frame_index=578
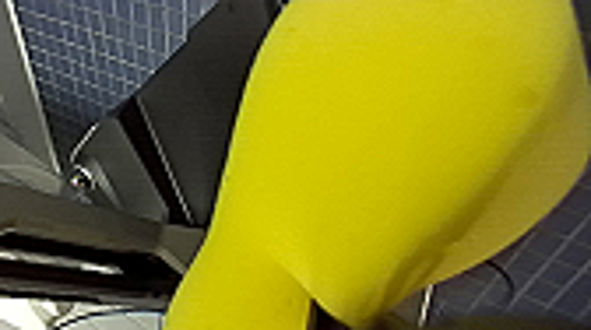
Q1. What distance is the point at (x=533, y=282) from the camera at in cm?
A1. 62.4 cm

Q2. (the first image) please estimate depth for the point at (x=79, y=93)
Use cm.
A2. 94.4 cm

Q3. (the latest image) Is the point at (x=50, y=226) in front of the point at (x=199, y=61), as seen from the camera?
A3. yep

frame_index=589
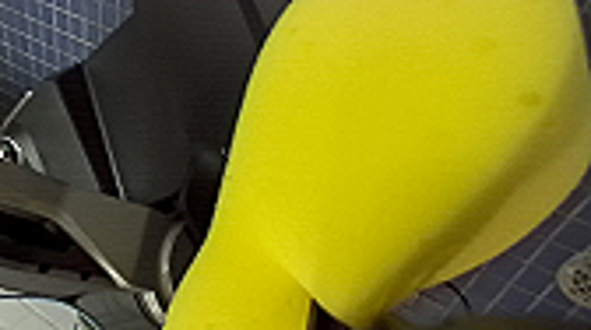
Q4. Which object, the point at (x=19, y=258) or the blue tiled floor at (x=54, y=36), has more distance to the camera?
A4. the blue tiled floor at (x=54, y=36)

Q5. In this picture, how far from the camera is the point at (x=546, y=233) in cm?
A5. 51.8 cm

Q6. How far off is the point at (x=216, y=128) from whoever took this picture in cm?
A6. 31.2 cm

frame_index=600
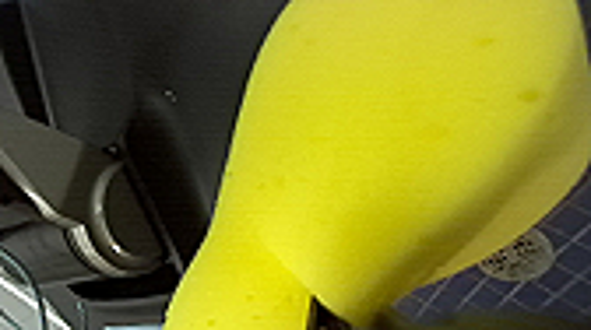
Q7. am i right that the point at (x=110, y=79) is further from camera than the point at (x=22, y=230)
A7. yep

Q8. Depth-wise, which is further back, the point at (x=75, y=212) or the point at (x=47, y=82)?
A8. the point at (x=47, y=82)

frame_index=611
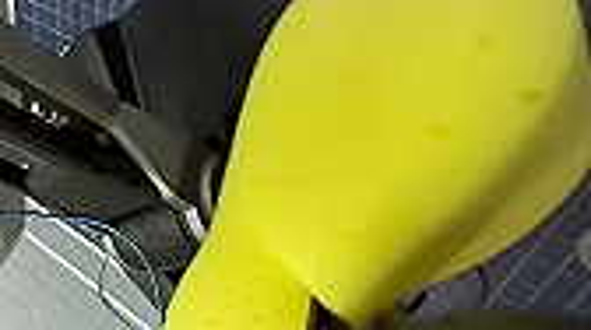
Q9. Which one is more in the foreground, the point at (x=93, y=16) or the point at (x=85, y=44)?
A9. the point at (x=85, y=44)

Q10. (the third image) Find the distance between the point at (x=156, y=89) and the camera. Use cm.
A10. 31.0 cm

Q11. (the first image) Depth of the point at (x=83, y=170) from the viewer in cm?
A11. 56.7 cm

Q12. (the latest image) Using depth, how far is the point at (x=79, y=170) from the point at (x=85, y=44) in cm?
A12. 30.6 cm

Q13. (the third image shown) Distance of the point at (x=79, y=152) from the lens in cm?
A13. 27.9 cm

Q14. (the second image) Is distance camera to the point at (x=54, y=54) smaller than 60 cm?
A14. nope

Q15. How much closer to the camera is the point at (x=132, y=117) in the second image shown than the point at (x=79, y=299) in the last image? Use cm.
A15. 56.6 cm

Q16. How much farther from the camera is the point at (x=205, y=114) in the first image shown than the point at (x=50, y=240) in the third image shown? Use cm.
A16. 15.0 cm

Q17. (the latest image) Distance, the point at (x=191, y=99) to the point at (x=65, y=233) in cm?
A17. 110.9 cm

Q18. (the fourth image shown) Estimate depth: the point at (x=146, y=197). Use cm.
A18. 28.4 cm

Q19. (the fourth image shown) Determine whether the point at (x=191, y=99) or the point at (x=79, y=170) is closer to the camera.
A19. the point at (x=79, y=170)

